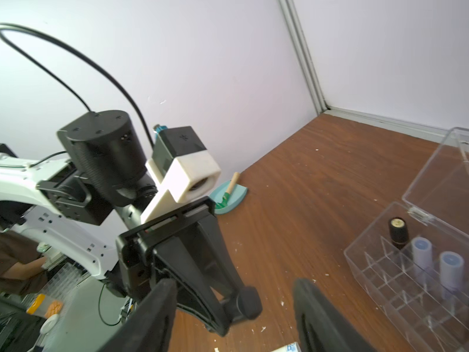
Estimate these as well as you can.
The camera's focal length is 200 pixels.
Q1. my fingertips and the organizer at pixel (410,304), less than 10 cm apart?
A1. No.

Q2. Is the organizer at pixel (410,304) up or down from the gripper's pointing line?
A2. Down.

